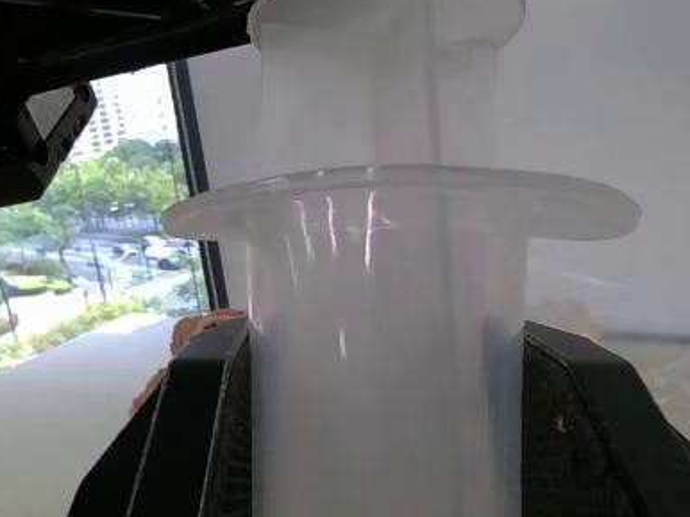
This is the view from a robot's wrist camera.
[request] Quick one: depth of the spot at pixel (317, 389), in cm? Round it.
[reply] 8
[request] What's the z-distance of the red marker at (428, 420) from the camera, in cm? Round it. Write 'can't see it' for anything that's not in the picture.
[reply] can't see it
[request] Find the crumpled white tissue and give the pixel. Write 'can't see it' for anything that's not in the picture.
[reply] can't see it
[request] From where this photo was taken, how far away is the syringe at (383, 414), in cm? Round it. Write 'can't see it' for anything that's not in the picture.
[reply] 8
